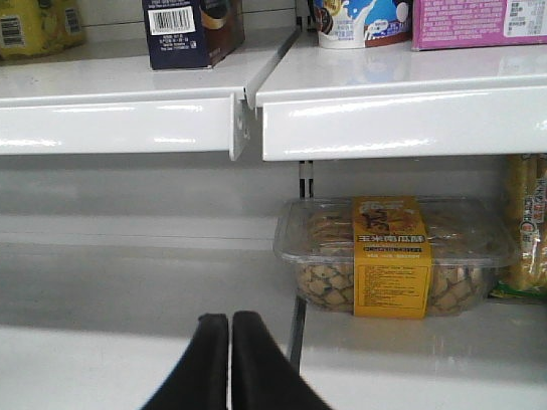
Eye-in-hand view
In the real world, how wide is the yellow label?
A: 0.7 inches
B: 1.5 inches
C: 5.7 inches
D: 2.9 inches
D
